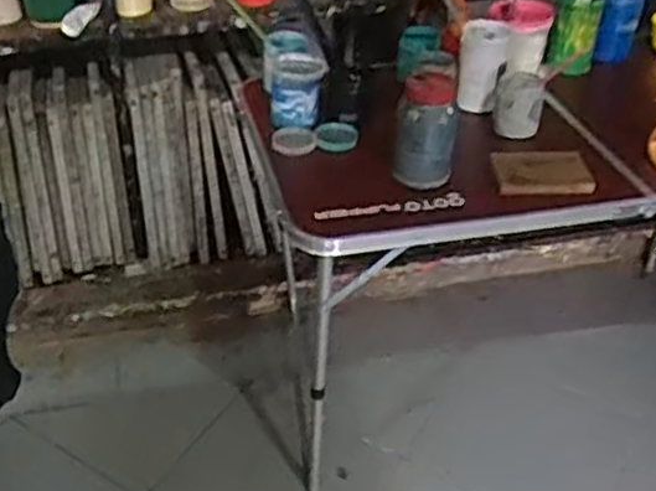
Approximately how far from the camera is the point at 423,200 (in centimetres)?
135.0

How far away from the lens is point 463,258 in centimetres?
210.3

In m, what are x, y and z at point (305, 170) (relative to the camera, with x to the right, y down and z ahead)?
(-0.040, -0.130, 1.418)

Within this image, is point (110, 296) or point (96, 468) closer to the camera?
point (96, 468)

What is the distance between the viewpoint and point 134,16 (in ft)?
5.65

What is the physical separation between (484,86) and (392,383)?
741 millimetres

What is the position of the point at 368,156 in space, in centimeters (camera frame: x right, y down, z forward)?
(7.4, -16.4, 152.0)

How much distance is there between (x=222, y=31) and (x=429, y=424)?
0.99 metres

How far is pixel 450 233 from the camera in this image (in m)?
1.32

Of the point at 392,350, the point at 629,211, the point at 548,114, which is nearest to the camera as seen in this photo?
the point at 629,211

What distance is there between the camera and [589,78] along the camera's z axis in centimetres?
162.4

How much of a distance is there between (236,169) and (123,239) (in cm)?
34.4

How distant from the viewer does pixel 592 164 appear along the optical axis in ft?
4.79

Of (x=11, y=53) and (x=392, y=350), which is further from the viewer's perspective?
(x=392, y=350)

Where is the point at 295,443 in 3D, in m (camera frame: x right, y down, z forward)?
(-0.072, 0.437, 1.796)

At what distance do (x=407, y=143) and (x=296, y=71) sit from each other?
0.28 m

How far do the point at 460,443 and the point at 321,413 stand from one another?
31.7cm

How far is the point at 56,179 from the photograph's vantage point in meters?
1.82

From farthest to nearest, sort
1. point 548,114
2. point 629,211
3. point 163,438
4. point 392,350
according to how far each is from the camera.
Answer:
point 392,350, point 163,438, point 548,114, point 629,211

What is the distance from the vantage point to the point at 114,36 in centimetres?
171.2

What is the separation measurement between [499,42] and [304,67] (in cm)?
36.9

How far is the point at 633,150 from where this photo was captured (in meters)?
1.43

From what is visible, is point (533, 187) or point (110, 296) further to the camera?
point (110, 296)
